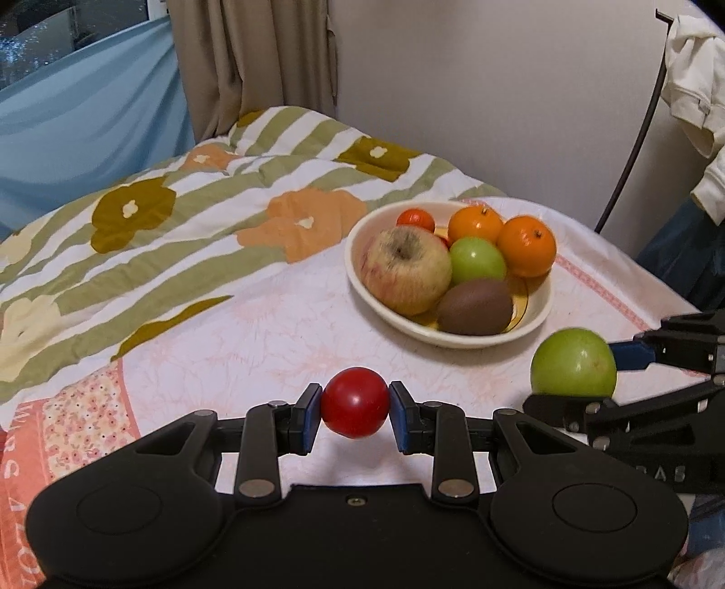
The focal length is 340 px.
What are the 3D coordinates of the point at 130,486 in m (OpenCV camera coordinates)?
(-0.048, 0.036, 0.053)

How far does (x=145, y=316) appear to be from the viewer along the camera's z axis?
53.8cm

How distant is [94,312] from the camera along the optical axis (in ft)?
1.758

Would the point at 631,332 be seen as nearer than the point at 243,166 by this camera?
Yes

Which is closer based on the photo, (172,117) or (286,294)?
(286,294)

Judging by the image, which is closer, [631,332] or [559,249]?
[631,332]

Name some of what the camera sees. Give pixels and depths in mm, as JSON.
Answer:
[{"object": "pink patterned sheet", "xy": [272, 335], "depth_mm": 282}, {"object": "green apple", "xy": [477, 261], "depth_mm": 271}, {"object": "cream bowl", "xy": [353, 276], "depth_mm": 281}, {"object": "striped floral quilt", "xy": [181, 213], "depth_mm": 686}, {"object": "kiwi", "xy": [476, 307], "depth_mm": 244}, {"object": "small red fruit", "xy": [355, 402], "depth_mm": 140}]

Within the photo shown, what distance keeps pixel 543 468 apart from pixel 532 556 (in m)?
0.028

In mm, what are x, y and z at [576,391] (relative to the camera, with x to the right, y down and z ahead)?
(109, 38, 140)

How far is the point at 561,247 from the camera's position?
377 millimetres

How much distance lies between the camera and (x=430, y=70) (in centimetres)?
89.4

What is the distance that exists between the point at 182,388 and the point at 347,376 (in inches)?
6.68

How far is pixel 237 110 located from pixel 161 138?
38.6 cm

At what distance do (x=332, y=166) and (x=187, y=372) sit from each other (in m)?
0.712

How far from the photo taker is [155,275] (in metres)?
0.595

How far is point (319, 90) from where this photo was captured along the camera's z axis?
1228mm

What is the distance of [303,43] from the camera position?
105.0cm

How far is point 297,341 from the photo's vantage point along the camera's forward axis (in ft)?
0.912
